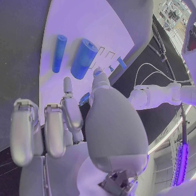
How far apart, point to point, are the spot at pixel (124, 41) and the thick blue cylinder near (83, 59)? 7.7 in
How far away does the spot at pixel (61, 66) sit from the point where this was shot? 5.2 in
Camera-wise, the thick blue cylinder near (83, 59) or the spot at pixel (124, 41), which is closer? the thick blue cylinder near (83, 59)
Give me the range from the camera to the spot at pixel (109, 46). 7.8 in
Distance between the spot at pixel (101, 20) and the spot at pixel (109, 46) please 3.5 in
Give me the depth of the spot at pixel (63, 31). 3.3 in
The spot at pixel (101, 20) vs the spot at pixel (61, 20), which is nearer the lens? the spot at pixel (61, 20)
The spot at pixel (138, 97) is how far from the camera? 15.1 in
